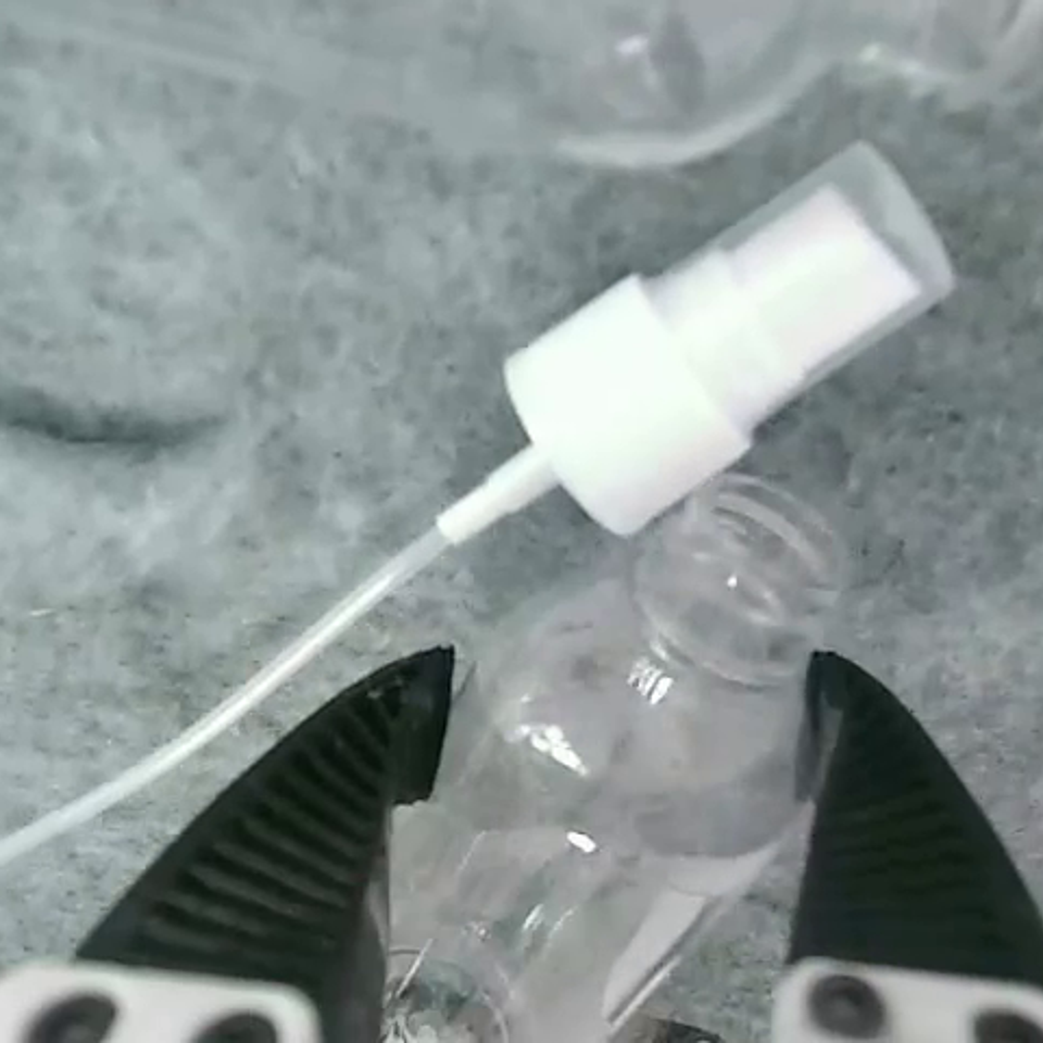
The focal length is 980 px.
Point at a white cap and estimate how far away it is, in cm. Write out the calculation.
Position in the image: (642, 396)
Edge pixels: (622, 283), (740, 455)
Apparent size = √((740 - 622)² + (455 - 283)²) = 209 px
True size ≈ 2.2 cm
Distance = focal length · true size / apparent size = 980 · 2.2 / 209 = 10.3 cm
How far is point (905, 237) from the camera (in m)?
0.102
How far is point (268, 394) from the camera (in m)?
0.121
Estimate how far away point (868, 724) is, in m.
0.114
